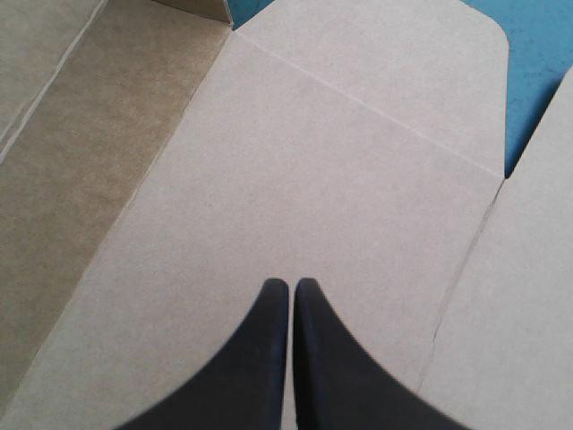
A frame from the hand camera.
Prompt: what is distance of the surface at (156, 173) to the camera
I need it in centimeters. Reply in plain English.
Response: Around 26.8 cm.

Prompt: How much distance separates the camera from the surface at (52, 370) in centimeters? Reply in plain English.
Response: Maybe 24.6 cm.

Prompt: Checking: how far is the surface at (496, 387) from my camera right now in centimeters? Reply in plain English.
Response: Roughly 24.6 cm.

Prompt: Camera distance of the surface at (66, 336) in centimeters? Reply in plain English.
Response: Depth: 24.9 cm.

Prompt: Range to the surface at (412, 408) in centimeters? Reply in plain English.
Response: Roughly 6.5 cm from the viewpoint.

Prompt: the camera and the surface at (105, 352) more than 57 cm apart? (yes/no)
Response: No.

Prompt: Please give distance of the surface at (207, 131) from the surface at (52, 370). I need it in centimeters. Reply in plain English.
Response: Best guess: 16.0 cm.

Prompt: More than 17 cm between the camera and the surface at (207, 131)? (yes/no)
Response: Yes.

